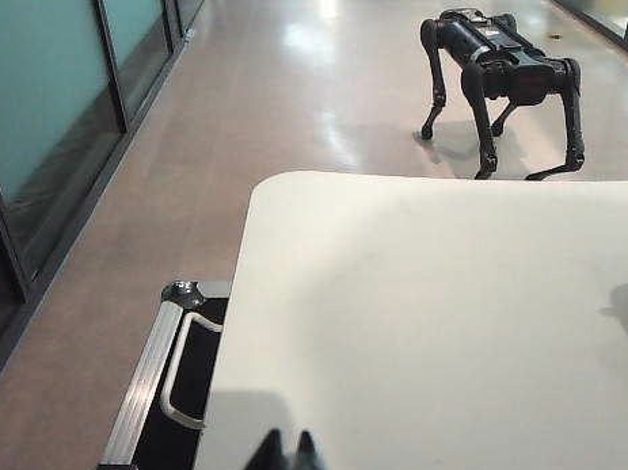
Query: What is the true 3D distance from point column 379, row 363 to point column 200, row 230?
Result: 145.7 centimeters.
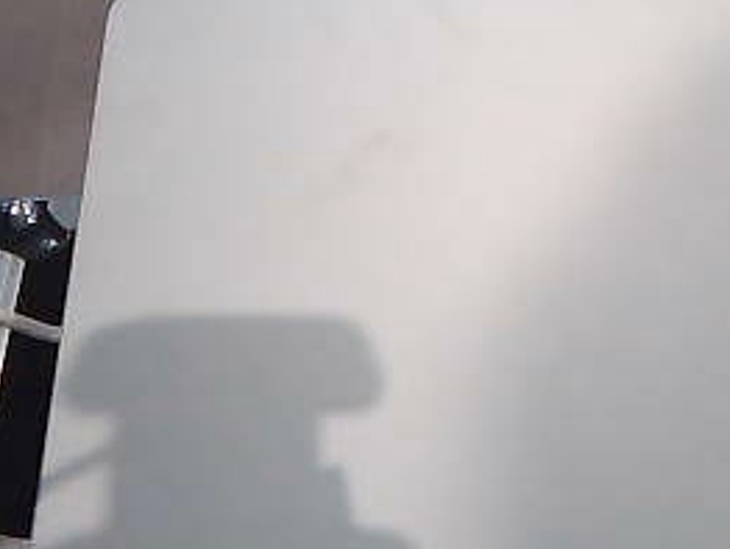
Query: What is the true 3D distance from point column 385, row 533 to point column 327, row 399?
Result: 5.1 centimeters.
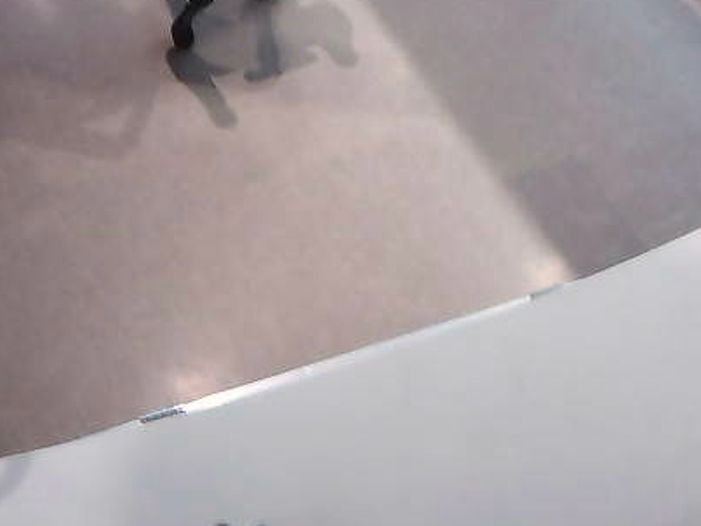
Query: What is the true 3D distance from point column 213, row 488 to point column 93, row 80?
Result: 126.4 centimeters.
